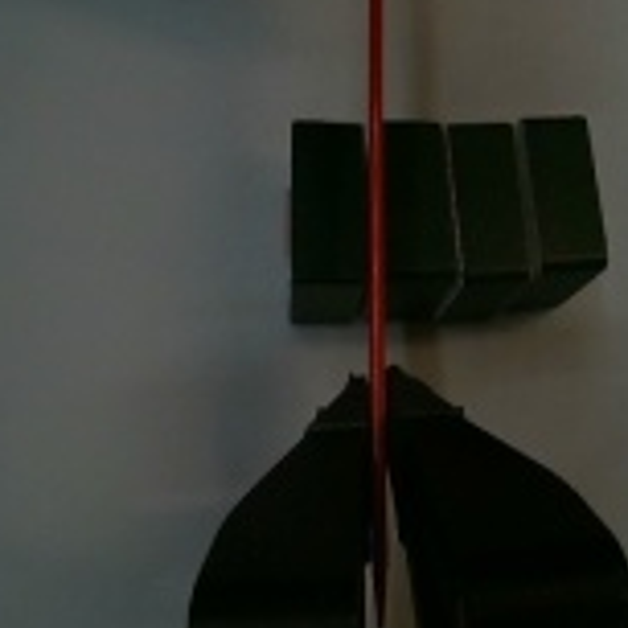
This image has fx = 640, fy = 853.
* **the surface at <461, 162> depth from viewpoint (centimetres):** 16
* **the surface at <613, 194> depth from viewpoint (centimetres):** 21
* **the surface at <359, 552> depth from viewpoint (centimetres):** 8
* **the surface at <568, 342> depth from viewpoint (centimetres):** 20
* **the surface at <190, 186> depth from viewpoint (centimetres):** 21
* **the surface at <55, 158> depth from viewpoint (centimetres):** 21
